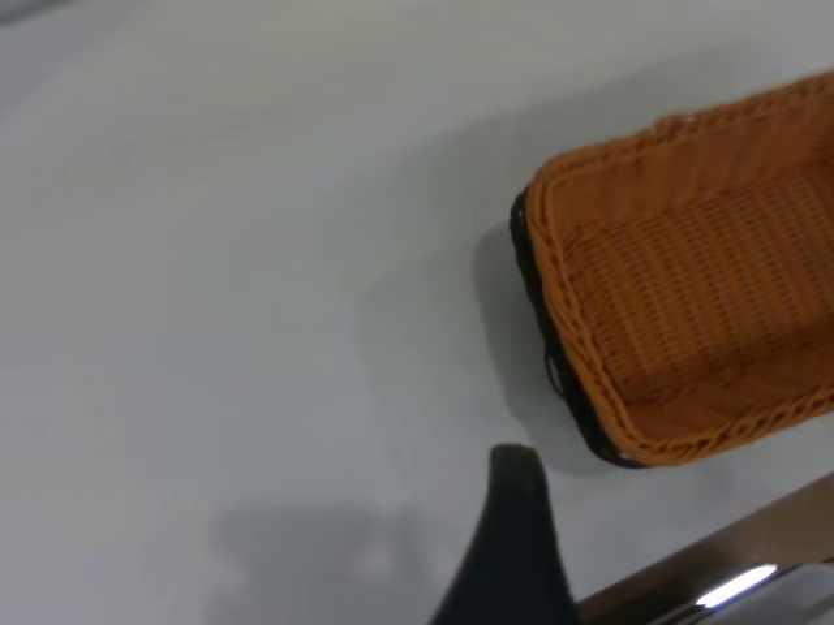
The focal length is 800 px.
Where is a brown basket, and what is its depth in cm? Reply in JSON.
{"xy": [682, 235], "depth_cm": 60.1}
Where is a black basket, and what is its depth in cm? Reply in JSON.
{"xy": [575, 396], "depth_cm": 50.9}
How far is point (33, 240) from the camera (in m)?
0.602
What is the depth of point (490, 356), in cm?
61.5
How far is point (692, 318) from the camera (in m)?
0.586
